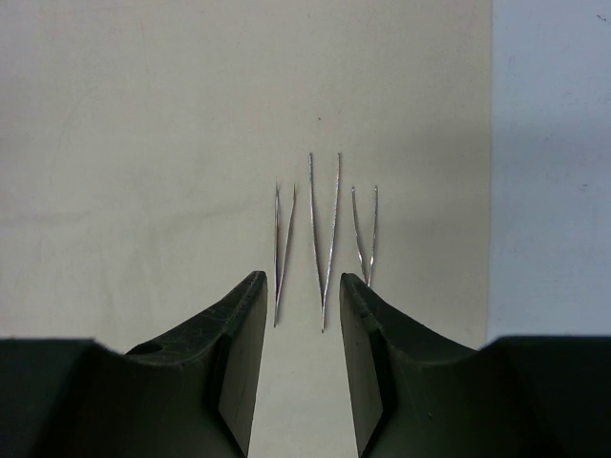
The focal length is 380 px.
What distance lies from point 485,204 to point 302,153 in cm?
13.4

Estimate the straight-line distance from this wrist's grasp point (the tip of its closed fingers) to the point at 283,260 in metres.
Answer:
0.145

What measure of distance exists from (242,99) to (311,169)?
0.072 m

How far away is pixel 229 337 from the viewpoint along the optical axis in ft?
0.276

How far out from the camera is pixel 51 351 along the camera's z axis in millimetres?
33

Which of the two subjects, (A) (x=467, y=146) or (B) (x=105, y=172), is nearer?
(A) (x=467, y=146)

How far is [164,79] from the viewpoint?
28.0 cm

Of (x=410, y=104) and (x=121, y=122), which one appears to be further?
(x=121, y=122)

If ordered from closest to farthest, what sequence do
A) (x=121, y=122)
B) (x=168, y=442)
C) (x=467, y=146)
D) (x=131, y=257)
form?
1. (x=168, y=442)
2. (x=467, y=146)
3. (x=121, y=122)
4. (x=131, y=257)

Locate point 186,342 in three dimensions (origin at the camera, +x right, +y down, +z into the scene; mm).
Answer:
(-25, 24, 79)

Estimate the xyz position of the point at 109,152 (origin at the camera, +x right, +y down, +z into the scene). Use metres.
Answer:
(-0.156, -0.061, 0.300)

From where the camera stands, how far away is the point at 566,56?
0.768 ft

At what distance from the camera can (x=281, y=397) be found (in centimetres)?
32.2

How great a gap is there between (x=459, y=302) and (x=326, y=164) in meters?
0.143

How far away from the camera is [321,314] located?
0.299 meters

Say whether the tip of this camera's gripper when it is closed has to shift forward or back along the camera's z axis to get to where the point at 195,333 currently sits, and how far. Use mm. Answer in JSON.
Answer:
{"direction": "back", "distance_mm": 64}

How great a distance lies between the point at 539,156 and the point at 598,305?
0.382ft

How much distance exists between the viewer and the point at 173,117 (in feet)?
0.934

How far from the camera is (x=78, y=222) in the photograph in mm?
319

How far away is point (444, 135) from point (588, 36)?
10.0cm

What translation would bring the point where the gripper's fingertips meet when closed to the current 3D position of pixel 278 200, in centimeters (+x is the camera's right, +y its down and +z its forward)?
(-1.6, -3.9, 13.5)

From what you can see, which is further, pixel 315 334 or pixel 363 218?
pixel 315 334

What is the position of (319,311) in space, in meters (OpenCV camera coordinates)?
(0.012, 0.066, 0.298)

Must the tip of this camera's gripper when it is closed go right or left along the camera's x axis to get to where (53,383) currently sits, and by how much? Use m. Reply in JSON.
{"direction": "left", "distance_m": 0.019}

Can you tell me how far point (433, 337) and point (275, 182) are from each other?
214mm

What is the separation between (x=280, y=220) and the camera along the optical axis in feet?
0.943

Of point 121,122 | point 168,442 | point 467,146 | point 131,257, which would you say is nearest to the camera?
point 168,442
